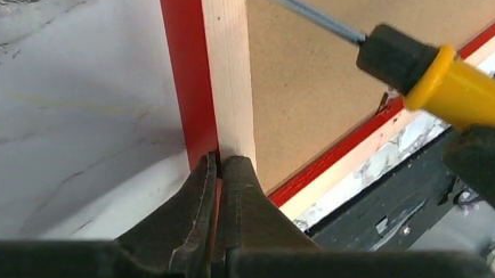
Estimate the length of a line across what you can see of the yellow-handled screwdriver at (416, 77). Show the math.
True size: about 1.6 cm
Edge pixels: (405, 105), (429, 46)
Apparent size = sqrt((429 - 405)^2 + (105 - 46)^2) = 64 px
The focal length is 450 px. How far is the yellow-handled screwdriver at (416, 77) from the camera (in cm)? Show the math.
Depth = focal length * true size / apparent size = 450 * 1.6 / 64 = 11.2 cm
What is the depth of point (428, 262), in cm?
3.3
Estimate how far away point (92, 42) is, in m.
0.12
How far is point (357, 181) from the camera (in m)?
0.28
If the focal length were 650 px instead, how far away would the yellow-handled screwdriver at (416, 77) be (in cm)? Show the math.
Depth = focal length * true size / apparent size = 650 * 1.6 / 64 = 16.2 cm
